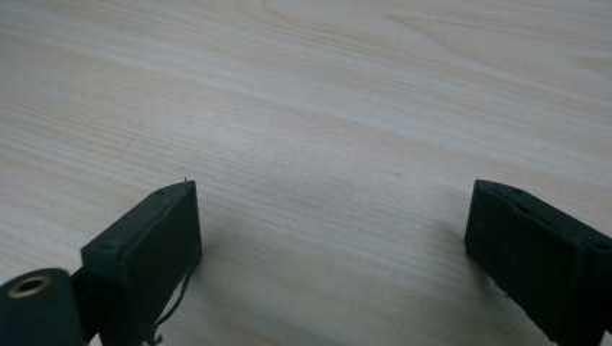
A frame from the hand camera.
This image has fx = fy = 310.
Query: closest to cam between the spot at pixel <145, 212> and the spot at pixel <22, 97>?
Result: The spot at pixel <145, 212>
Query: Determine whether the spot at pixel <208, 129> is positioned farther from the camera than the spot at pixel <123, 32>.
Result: Nope
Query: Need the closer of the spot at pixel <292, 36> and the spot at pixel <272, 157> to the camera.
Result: The spot at pixel <272, 157>
